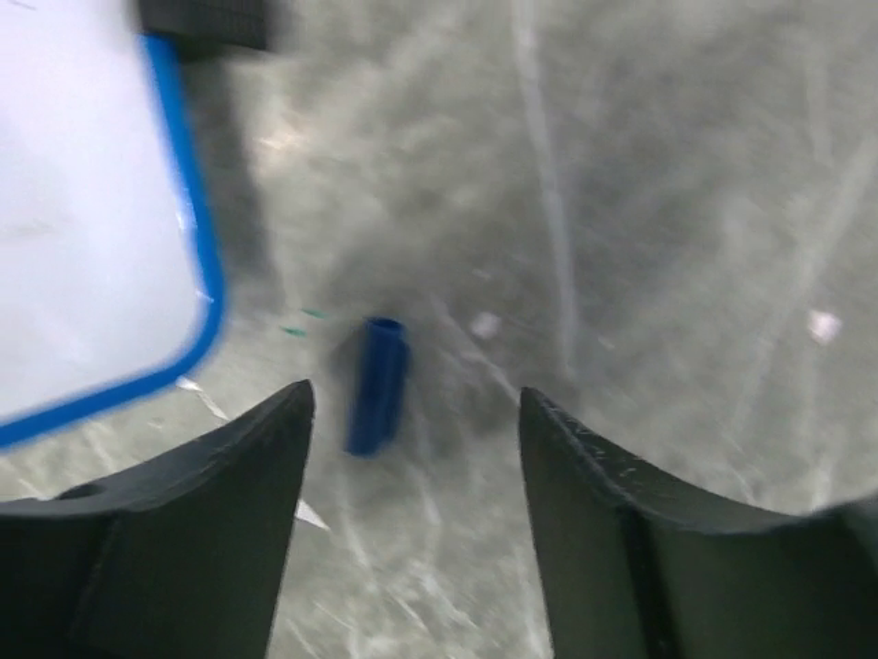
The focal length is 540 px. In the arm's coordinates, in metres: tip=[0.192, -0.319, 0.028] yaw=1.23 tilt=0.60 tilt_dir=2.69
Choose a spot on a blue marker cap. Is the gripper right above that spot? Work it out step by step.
Blue marker cap: at (382, 364)
Going straight down, the gripper lands at: (414, 374)
Error right in the picture: about -0.010 m
Error up in the picture: about 0.006 m
Picture right, in the arm's axes = (cos(yaw), sin(yaw)) = (cos(1.23), sin(1.23)) = (0.334, 0.942)
Picture up, in the arm's axes = (-sin(yaw), cos(yaw)) = (-0.942, 0.334)
Move = error right * picture right + error up * picture up = -0.010 * (0.334, 0.942) + 0.006 * (-0.942, 0.334) = (-0.009, -0.007) m
Target = tip + move = (0.192, -0.319) + (-0.009, -0.007) = (0.183, -0.326) m
Distance to move = sqrt((-0.009)^2 + (-0.007)^2) = 0.011 m
Lined up (within 0.02 m)? 0.011 < 0.02, so yes
